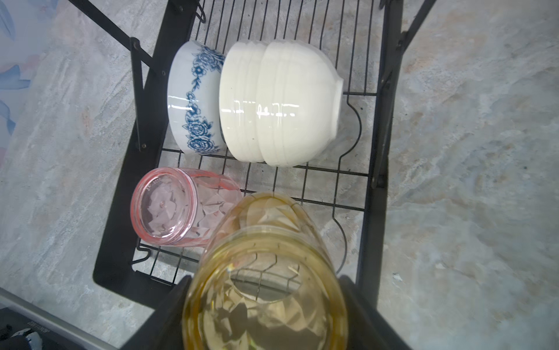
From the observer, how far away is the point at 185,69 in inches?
6.90

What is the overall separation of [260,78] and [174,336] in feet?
0.505

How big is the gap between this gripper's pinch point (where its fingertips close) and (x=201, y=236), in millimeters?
102

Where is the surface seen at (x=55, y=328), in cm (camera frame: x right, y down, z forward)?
(-32.5, 22.4, 30.3)

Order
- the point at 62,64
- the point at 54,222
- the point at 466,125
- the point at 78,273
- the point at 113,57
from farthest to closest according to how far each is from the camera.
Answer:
the point at 62,64
the point at 113,57
the point at 54,222
the point at 78,273
the point at 466,125

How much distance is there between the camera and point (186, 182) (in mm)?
166

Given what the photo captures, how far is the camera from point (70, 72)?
0.400 meters

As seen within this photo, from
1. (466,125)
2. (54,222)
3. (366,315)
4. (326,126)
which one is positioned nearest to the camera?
(366,315)

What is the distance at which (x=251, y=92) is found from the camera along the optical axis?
158 millimetres

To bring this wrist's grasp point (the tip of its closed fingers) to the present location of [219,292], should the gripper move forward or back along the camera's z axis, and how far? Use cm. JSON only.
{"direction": "back", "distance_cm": 2.3}

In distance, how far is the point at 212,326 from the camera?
70mm

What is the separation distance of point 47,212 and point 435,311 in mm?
591

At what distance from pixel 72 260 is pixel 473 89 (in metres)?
0.605

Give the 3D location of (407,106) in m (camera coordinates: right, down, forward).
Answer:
(0.174, -0.078, 0.237)

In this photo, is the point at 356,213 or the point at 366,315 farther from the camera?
the point at 356,213

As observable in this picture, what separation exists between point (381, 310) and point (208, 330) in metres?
0.220

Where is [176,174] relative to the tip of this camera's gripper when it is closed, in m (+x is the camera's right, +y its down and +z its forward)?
(-0.074, -0.051, 0.073)

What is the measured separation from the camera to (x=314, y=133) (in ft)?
0.543

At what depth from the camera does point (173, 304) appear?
6.6cm

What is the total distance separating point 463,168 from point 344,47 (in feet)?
0.648

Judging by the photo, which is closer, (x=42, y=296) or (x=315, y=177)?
(x=315, y=177)

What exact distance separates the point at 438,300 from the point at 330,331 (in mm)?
214

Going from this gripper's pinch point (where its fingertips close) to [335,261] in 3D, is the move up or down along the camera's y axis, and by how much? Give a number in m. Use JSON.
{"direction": "down", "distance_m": 0.044}

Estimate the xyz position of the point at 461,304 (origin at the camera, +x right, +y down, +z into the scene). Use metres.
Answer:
(0.198, 0.121, 0.195)

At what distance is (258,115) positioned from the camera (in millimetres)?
160

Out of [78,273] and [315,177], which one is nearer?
[315,177]

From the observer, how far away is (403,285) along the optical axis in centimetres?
20.9
